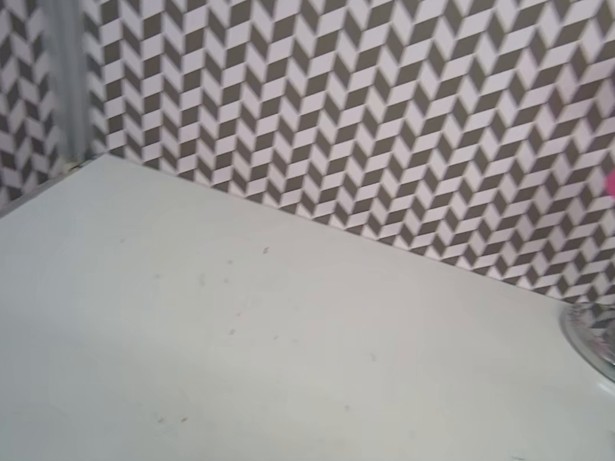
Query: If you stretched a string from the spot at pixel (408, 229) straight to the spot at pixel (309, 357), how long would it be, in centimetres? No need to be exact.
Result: ~30cm
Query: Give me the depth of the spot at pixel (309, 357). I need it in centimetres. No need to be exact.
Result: ~33cm
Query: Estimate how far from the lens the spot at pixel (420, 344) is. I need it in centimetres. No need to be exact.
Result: ~39cm
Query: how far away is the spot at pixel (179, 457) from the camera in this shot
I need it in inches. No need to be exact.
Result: ~9in
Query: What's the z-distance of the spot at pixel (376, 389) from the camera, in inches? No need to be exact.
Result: ~13in
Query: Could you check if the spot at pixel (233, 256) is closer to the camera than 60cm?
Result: yes
